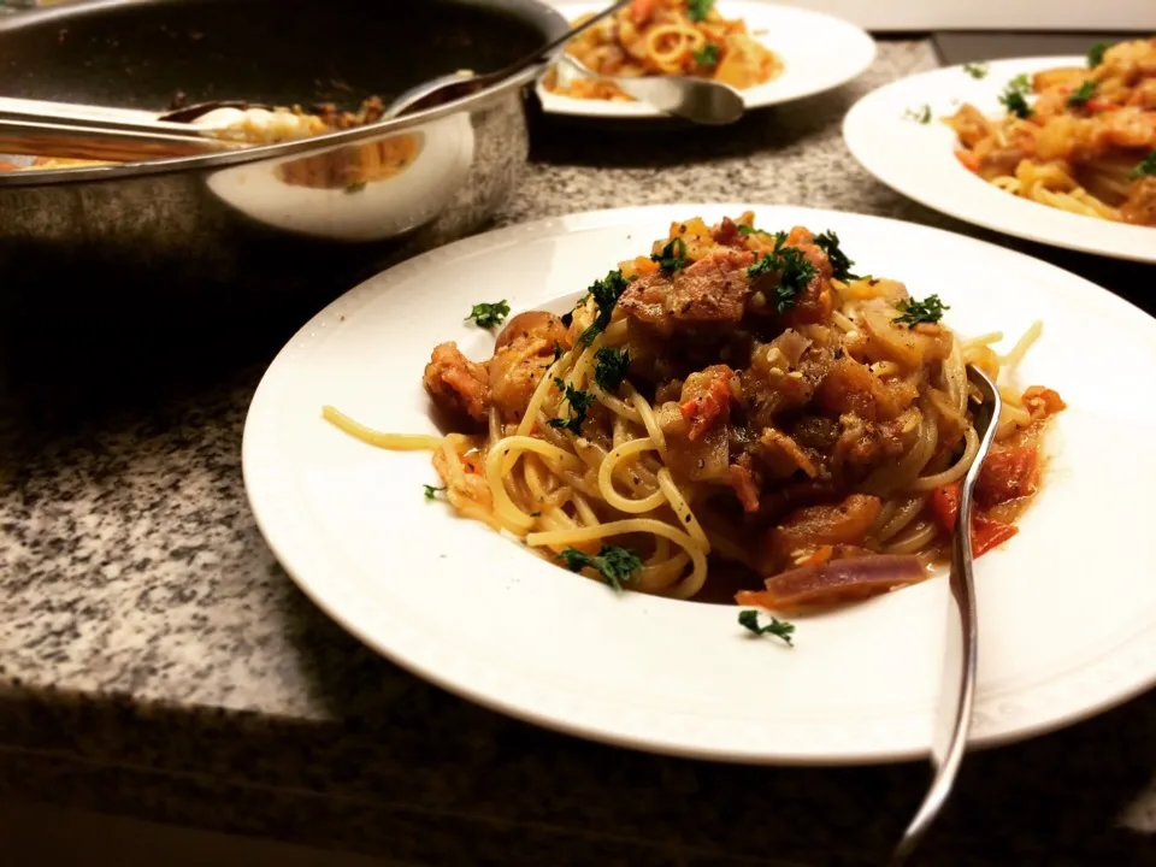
The image puts the cooked onion slice at a depth of 35 cm.
Subtracting the depth of the chopped parsley at (786, 271) from that of the metal spoon at (677, 95) gives 21 cm.
The range from the camera to the parsley garnish on pasta at (605, 564) is 36 cm.
From the lens, the point at (41, 549) is about 39 cm away.
The estimated depth of the chopped tomato piece at (979, 522) from the camera is 39 cm.
The metal spoon at (677, 95) and the chopped tomato piece at (979, 522) sit about 29 cm from each other.
From the viewpoint of this photo, the point at (528, 469) is 43 cm away.
